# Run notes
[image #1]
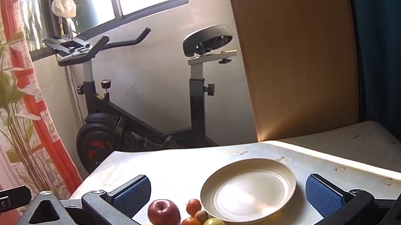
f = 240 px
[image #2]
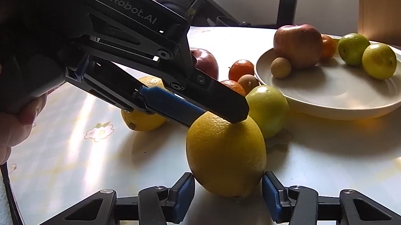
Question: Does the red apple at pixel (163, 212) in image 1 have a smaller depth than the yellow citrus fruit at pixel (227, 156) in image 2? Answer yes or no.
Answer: no

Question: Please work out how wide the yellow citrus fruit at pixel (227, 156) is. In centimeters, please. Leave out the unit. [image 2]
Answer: 5

